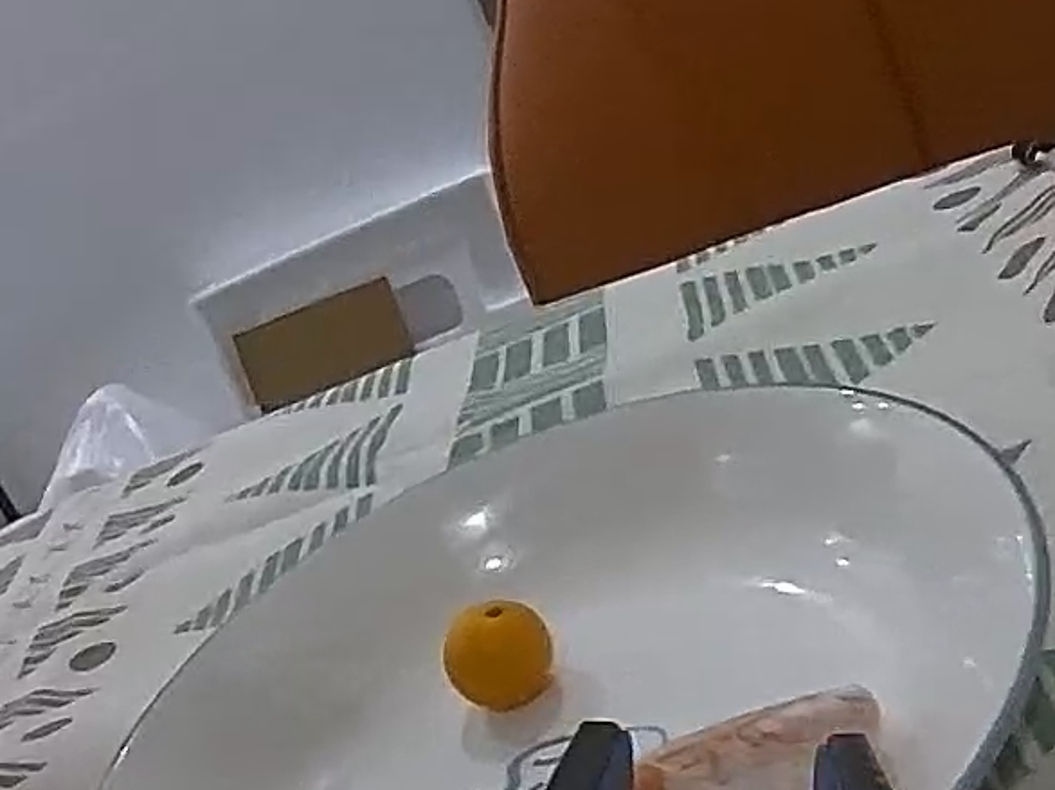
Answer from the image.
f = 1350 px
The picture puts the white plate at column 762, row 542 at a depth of 30.9cm.
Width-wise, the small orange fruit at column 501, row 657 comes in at 2.5cm.
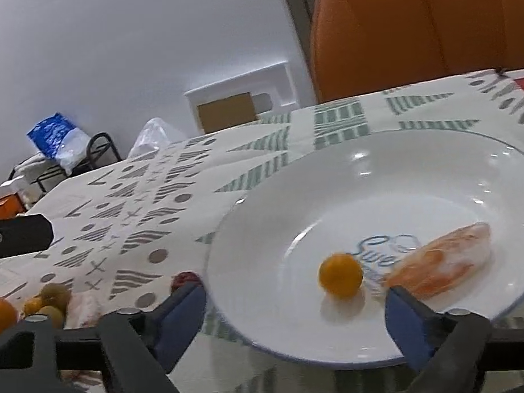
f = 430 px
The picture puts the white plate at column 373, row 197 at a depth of 30.7cm.
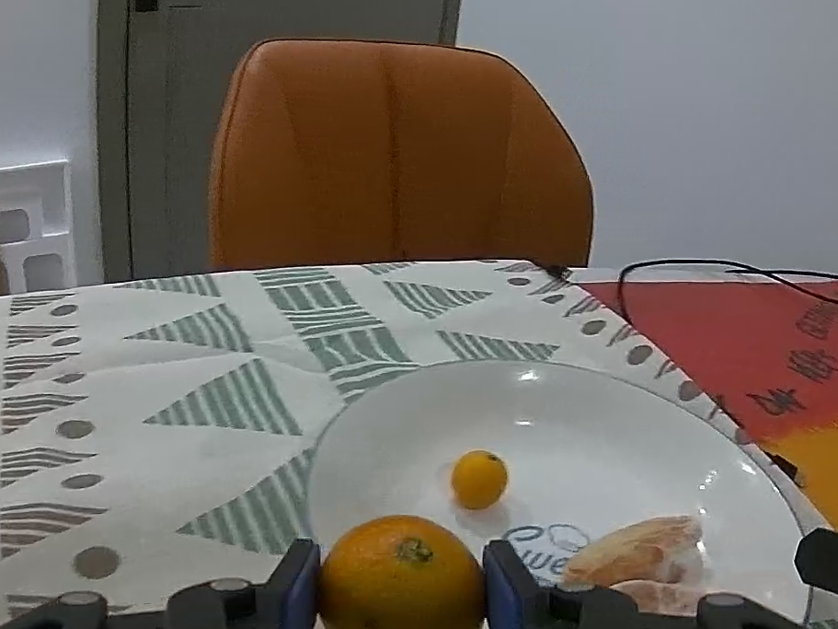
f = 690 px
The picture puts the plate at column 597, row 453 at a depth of 32.9cm.
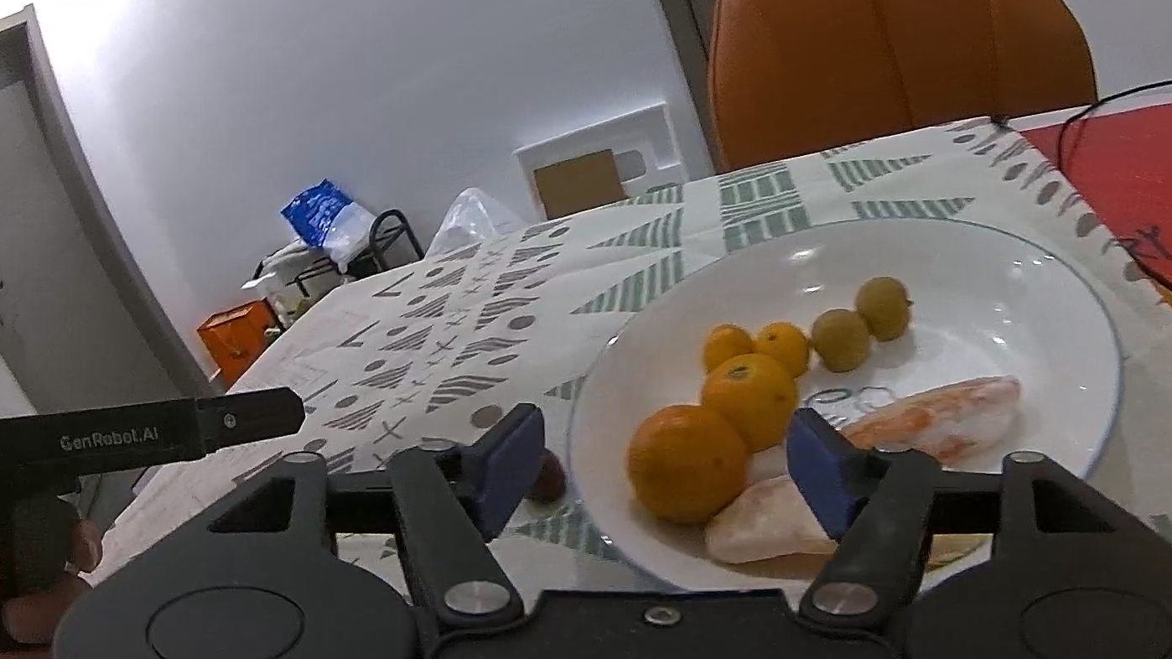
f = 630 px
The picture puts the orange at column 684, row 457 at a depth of 20.1cm.
